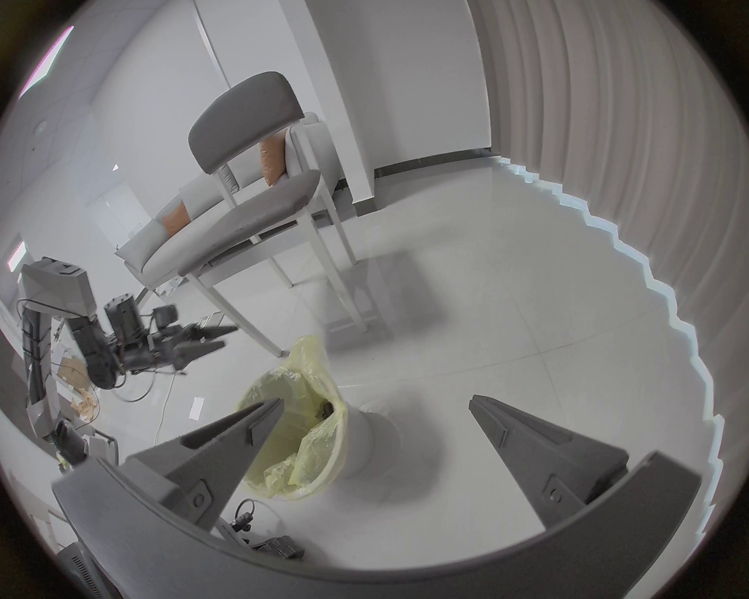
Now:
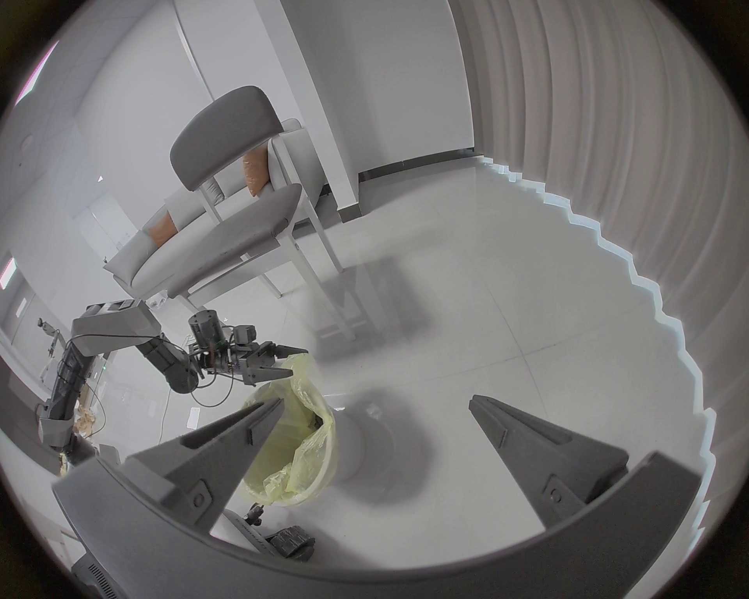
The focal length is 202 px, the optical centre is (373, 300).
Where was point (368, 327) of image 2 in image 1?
[380, 319]
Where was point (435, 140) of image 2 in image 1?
[452, 139]
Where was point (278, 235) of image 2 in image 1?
[297, 213]
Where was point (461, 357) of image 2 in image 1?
[476, 353]
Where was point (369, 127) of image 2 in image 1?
[386, 124]
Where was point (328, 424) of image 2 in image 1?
[340, 412]
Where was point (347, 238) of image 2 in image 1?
[361, 231]
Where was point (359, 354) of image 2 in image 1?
[370, 346]
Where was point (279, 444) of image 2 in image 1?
[283, 433]
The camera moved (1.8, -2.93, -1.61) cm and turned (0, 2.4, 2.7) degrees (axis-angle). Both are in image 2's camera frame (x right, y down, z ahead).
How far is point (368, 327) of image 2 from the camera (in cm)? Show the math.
Same point in image 1: (380, 319)
Lens distortion: small
Corrected for the turn = (380, 319) rotated by (0, -2.4, -2.7) degrees = (372, 319)
Shift in y = 319 - 327 = -8 px, too small to triangulate
Estimated depth ≈ 67.8 cm
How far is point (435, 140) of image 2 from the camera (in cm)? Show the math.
Same point in image 1: (452, 139)
Lens distortion: too large to triangulate
Estimated depth ≈ 141.5 cm
